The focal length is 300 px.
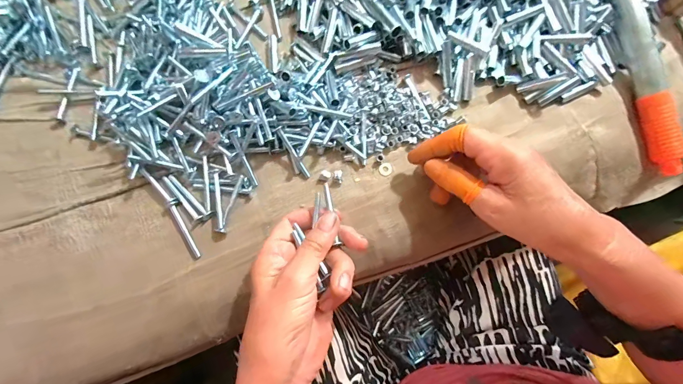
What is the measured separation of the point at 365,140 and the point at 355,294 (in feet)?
0.943

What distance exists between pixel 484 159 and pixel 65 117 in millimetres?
382

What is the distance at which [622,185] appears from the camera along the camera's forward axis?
336 mm

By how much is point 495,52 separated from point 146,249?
1.316 ft

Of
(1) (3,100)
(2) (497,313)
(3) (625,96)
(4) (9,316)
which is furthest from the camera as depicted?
(2) (497,313)

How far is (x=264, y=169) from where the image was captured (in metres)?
0.297

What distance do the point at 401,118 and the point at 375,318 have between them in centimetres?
31.9

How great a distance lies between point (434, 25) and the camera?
315 millimetres

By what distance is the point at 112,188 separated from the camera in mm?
279

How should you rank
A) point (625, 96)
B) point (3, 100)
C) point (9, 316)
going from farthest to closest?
point (625, 96)
point (3, 100)
point (9, 316)

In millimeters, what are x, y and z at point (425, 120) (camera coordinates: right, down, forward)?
(87, -73, 310)

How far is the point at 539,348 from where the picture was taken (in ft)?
1.188

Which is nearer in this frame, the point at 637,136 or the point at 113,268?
the point at 113,268

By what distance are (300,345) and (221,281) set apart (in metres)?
0.105

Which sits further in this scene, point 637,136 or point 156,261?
point 637,136

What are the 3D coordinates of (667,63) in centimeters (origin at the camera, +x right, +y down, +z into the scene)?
(38.3, -15.1, 35.4)

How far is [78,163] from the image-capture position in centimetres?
28.2

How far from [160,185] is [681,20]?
636mm

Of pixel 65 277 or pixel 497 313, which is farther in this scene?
pixel 497 313

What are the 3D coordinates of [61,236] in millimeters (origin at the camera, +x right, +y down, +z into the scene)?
(-248, 40, 267)

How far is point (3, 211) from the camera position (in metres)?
0.265

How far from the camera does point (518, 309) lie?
0.381m

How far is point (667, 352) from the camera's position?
23.5cm
